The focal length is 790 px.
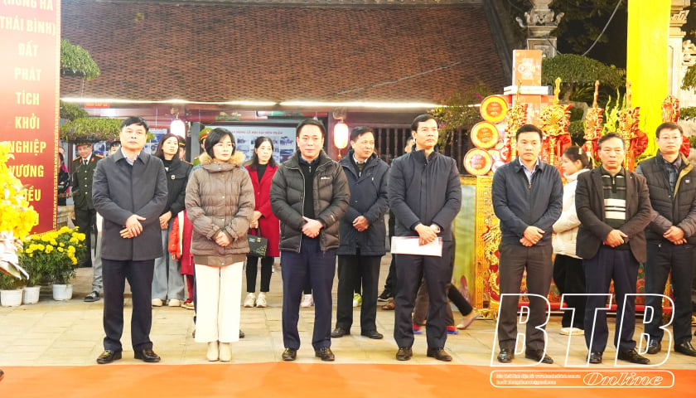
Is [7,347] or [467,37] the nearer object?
[7,347]

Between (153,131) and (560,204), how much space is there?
9.80 metres

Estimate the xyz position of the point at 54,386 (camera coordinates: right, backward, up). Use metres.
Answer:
(-1.62, -4.36, -1.03)

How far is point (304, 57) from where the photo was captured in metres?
14.4

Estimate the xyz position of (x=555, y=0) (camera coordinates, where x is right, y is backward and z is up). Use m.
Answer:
(3.74, -14.30, 3.58)

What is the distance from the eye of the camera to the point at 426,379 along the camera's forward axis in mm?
4684

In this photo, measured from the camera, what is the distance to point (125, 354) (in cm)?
527

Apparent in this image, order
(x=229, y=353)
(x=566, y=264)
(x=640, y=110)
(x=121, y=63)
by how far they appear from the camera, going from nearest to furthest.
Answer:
(x=229, y=353) < (x=566, y=264) < (x=640, y=110) < (x=121, y=63)

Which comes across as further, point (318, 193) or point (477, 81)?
point (477, 81)

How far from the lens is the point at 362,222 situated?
5934mm

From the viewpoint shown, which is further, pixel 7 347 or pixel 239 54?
pixel 239 54

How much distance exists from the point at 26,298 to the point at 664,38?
6.80 m

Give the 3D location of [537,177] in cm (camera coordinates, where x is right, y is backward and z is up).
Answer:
(127, -532, 14)

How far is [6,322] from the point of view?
6.32 meters

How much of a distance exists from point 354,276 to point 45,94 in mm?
3456

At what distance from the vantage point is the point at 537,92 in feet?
25.4

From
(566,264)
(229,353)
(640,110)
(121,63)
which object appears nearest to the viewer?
(229,353)

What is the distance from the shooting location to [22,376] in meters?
4.59

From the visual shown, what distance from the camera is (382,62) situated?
14281 millimetres

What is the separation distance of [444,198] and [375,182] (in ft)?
3.05

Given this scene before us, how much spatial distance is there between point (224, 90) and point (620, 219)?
9307 mm

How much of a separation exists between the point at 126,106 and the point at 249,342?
8.78 m

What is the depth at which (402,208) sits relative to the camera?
17.4 feet
